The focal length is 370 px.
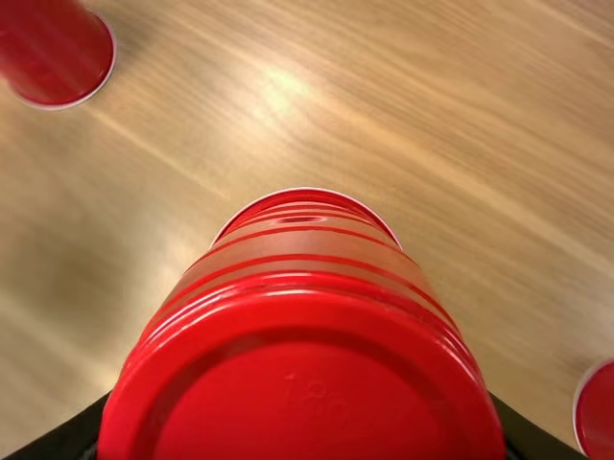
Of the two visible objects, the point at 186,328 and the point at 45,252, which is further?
the point at 45,252

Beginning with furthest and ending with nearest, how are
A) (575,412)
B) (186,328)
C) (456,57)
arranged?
(456,57) > (575,412) > (186,328)

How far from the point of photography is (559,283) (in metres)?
0.283

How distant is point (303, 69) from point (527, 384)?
30.2 centimetres

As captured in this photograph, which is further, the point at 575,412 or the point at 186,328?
the point at 575,412

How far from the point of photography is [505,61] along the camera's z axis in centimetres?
31.0

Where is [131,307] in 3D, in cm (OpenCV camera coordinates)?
(-12.9, 5.8, 28.4)

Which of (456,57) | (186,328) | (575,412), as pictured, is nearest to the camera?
(186,328)

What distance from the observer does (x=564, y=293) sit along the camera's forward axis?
282mm

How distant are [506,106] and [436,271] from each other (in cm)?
15.0

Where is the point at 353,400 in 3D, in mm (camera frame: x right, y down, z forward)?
(7, 24, 52)

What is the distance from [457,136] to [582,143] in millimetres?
102

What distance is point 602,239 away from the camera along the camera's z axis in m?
0.288

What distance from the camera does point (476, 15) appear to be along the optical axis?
12.45 inches

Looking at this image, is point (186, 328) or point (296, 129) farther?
point (296, 129)

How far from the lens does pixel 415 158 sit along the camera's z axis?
0.980 feet

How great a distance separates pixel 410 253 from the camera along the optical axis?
288 millimetres

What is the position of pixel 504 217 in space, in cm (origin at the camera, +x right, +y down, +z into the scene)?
(16.0, -1.2, 29.1)

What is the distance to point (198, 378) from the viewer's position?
52mm

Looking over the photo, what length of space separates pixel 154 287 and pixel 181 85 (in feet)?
0.549

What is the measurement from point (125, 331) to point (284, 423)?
0.268m

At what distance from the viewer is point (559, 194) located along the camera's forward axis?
0.293 meters

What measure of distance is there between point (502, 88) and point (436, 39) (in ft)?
0.224
